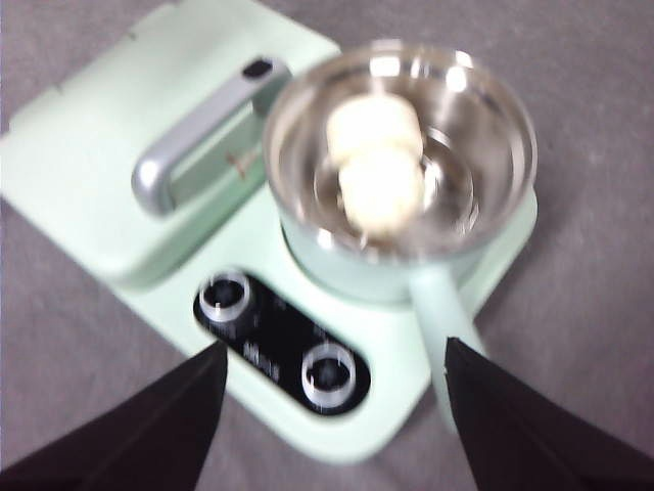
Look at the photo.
Query: Along the gripper's forward direction, how far do the fingertips have left to the pot near 307,239? A rough figure will do. Write numbers in words.
Result: fourteen centimetres
Query: Does the pot near 307,239 lie on the left-hand or right-hand side of the gripper?
Result: left
